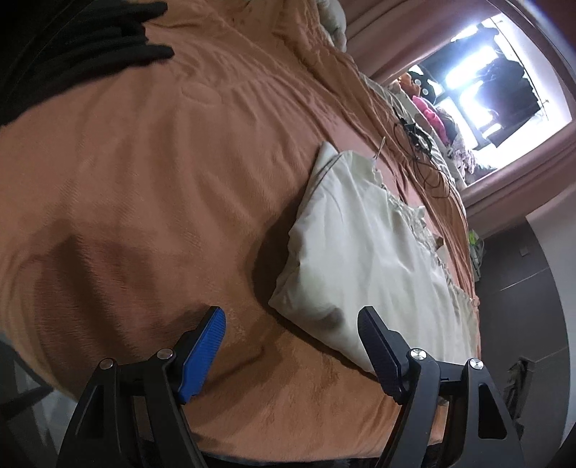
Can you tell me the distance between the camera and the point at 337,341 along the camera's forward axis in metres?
0.140

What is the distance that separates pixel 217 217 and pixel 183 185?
3.5 cm

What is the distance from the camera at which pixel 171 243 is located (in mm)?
123

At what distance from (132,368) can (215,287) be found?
7.3cm

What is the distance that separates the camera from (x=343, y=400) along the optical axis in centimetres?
15.2

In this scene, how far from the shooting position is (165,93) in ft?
0.531

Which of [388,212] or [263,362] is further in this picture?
[388,212]

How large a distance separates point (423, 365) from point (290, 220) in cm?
15.6

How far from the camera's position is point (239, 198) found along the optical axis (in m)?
0.170

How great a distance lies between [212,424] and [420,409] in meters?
0.108

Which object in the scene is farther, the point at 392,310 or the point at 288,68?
the point at 288,68

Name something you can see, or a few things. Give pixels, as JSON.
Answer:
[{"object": "bright window", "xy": [473, 89]}]

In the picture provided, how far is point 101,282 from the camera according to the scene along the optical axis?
0.087 meters

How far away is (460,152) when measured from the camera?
131.8cm

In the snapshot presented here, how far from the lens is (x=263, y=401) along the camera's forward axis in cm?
11.7

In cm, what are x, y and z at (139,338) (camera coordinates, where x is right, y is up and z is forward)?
(-7.8, -4.6, 9.0)

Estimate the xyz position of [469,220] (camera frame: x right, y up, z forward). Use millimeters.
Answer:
(1597, 256, 1486)

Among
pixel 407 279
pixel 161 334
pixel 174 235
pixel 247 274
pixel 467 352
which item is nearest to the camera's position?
pixel 161 334
